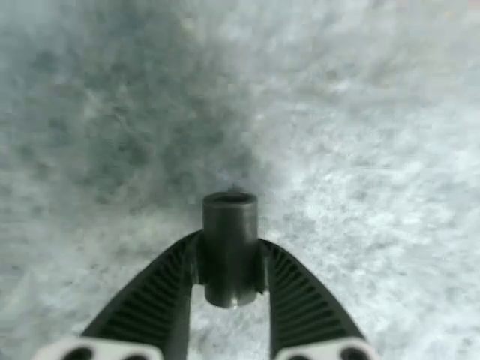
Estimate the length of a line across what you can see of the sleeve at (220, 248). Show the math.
Real size ≈ 2.2 cm
Opposite edges: (197, 248), (262, 248)
Apparent size = 262 − 197 = 65 px
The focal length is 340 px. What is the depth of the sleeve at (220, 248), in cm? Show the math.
Distance from the camera = focal length × real size / apparent size = 340 × 2.2 / 65 = 11.5 cm
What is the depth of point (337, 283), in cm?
14.4
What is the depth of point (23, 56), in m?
0.12
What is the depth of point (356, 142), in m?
0.14
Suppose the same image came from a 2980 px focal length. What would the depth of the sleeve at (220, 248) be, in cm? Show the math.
Distance from the camera = focal length × real size / apparent size = 2980 × 2.2 / 65 = 100.9 cm
